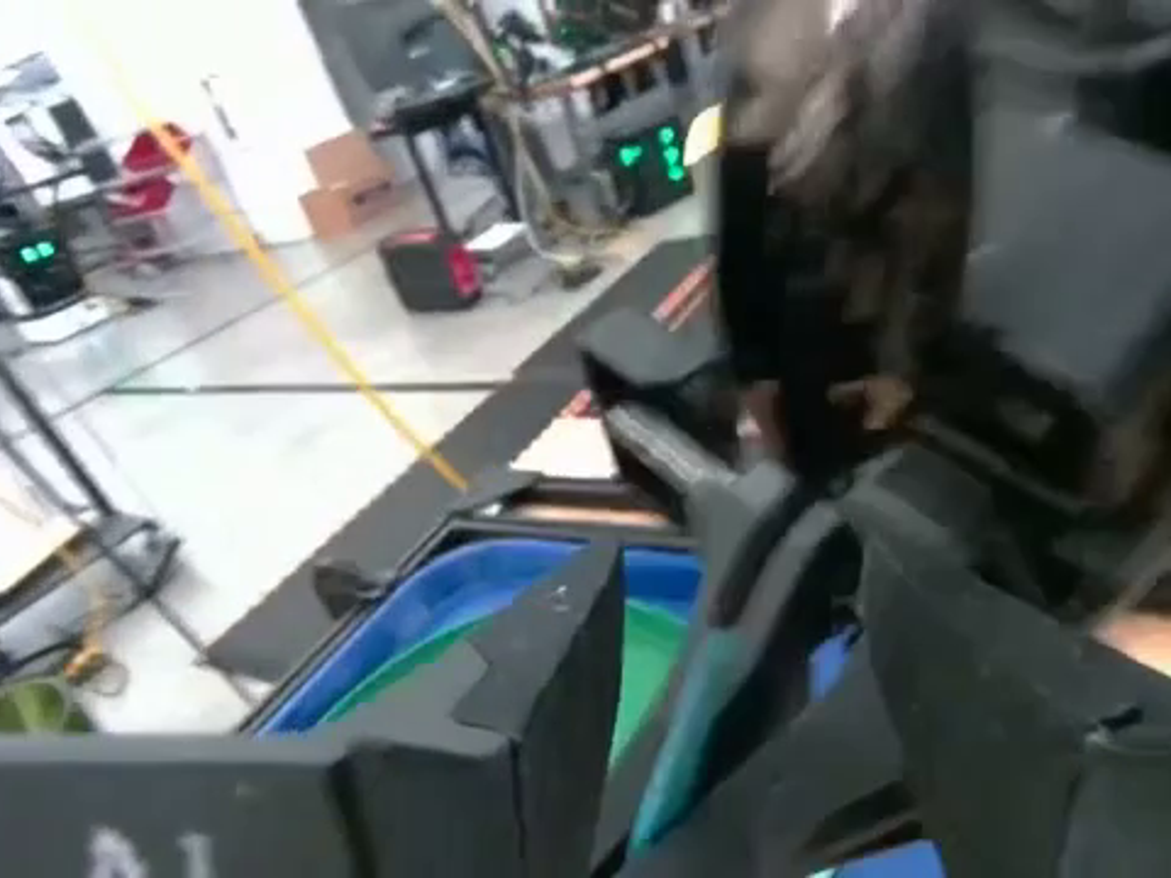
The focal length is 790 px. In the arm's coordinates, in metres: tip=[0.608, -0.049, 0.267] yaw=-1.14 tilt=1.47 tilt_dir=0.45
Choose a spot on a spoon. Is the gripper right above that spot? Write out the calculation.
Spoon: pixel (706, 708)
Spot straight below the gripper: (798, 791)
Gap right in the image ≈ -0.012 m
Gap up in the image ≈ 0.007 m
Image right, in the arm's axes = (cos(yaw), sin(yaw)) = (cos(-1.14), sin(-1.14)) = (0.418, -0.909)
Image up, in the arm's axes = (-sin(yaw), cos(yaw)) = (0.909, 0.418)
Move = gap right × image right + gap up × image up = -0.012 × (0.418, -0.909) + 0.007 × (0.909, 0.418) = (0.001, 0.014) m
New position = tip + move = (0.608, -0.049) + (0.001, 0.014) = (0.609, -0.035) m
Distance to move = √(0.001² + 0.014²) = 0.014 m
Lined up (within 0.02 m)? 0.014 < 0.02, so yes
